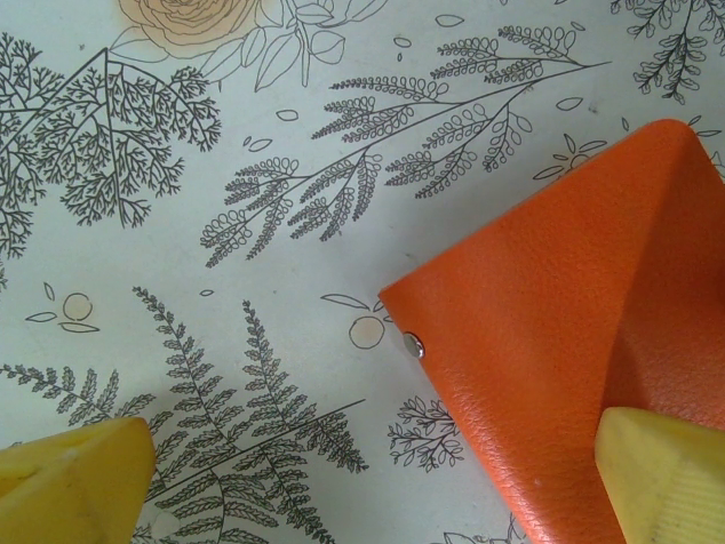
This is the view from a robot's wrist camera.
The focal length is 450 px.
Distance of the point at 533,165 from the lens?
It's 4.3 inches away.
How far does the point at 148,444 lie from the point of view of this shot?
Somewhere near 3.7 inches.
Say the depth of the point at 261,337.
Somewhere near 4.3 inches.
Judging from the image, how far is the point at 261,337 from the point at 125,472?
Just about 1.5 inches.
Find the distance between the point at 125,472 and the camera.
The depth is 3.4 inches.
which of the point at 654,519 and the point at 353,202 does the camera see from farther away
the point at 353,202
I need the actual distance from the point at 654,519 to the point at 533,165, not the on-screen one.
Around 3.0 inches.
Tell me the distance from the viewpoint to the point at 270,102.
It's about 4.5 inches away.
